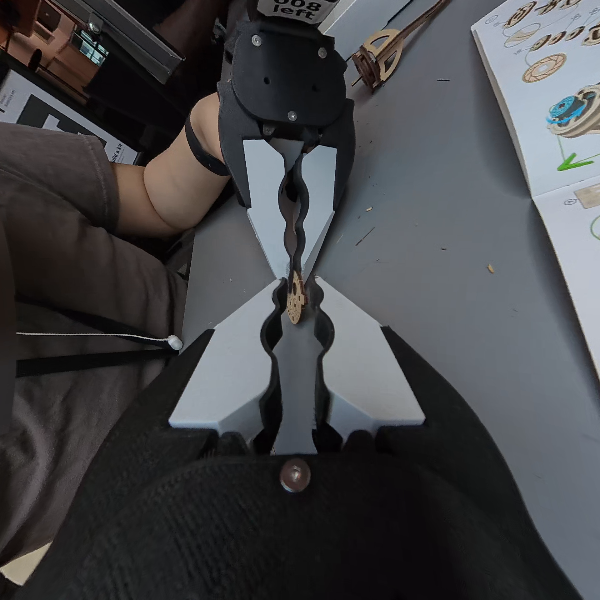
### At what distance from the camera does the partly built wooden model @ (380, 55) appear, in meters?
0.207 m

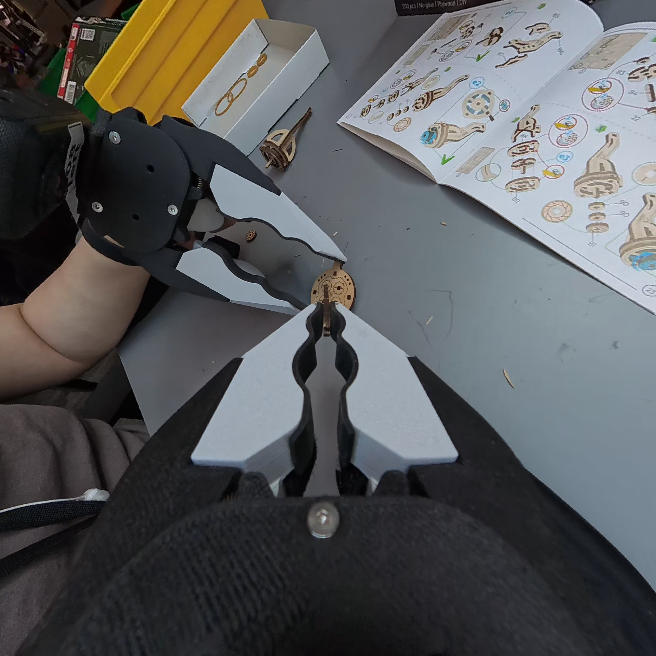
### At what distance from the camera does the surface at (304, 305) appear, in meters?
0.215 m

